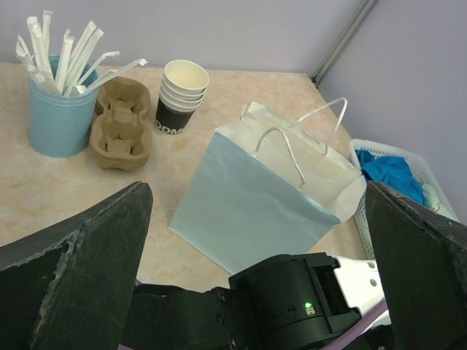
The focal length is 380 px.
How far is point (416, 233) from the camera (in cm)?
10.1
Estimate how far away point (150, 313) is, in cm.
24.6
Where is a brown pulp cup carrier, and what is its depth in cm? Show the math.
Location: (119, 129)
Edges: (93, 123), (146, 123)
Span in the image = 146 - 93 = 53 px
Real span ~ 9.8 cm
Distance from the camera = focal length * real span / span in the image = 380 * 9.8 / 53 = 70.3 cm
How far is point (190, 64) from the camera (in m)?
0.762
